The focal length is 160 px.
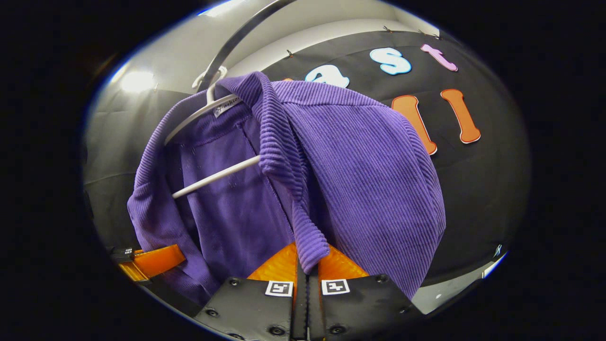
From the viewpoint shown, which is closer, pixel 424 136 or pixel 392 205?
pixel 392 205

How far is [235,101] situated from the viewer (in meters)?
0.150

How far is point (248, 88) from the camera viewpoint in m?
0.112

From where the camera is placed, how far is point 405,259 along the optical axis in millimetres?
96

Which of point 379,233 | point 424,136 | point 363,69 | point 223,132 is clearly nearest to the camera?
point 379,233

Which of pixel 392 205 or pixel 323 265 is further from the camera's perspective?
pixel 392 205

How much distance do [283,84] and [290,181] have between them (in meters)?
0.117

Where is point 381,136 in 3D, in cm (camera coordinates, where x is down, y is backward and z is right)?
(-3.7, -11.6, 6.6)

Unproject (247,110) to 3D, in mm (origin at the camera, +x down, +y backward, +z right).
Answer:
(-85, -156, -67)

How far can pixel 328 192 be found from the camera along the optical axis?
112 millimetres

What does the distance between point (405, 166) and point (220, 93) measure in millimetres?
222

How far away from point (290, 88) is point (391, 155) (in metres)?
0.118

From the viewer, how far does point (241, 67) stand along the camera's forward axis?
3.836ft

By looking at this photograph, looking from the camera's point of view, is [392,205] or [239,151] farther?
[239,151]

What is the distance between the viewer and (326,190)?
112 mm

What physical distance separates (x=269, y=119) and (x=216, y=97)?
5.22 inches

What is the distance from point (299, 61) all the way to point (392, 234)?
1.098 m

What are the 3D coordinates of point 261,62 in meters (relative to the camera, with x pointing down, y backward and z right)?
(-1.085, -0.925, -0.373)

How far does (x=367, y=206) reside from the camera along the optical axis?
11.0cm

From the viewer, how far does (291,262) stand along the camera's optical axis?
0.090 m

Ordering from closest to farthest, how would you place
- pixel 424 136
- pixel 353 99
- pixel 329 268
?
1. pixel 329 268
2. pixel 353 99
3. pixel 424 136

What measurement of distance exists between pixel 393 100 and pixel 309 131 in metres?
0.677

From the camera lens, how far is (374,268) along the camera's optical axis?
10.3cm
